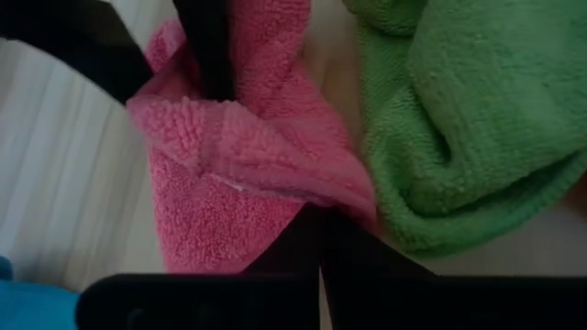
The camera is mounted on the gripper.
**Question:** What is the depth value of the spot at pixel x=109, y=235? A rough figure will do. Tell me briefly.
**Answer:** 18 cm.

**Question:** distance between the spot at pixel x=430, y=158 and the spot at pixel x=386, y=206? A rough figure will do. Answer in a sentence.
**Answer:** It comes to 2 cm.

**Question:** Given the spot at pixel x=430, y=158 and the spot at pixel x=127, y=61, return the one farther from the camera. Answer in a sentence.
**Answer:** The spot at pixel x=127, y=61, it's more distant.

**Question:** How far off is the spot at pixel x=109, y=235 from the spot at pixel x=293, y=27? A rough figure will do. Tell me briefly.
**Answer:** Roughly 16 cm in a straight line.

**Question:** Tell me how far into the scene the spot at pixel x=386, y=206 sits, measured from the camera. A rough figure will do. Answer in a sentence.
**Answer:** It's roughly 10 cm from the lens.

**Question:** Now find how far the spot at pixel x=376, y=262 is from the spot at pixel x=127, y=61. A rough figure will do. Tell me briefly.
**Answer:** Somewhere around 12 cm.

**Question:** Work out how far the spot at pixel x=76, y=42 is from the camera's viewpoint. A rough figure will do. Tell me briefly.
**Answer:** Maybe 10 cm.

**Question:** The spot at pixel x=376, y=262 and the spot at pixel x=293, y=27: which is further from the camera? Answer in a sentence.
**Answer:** The farther one is the spot at pixel x=293, y=27.

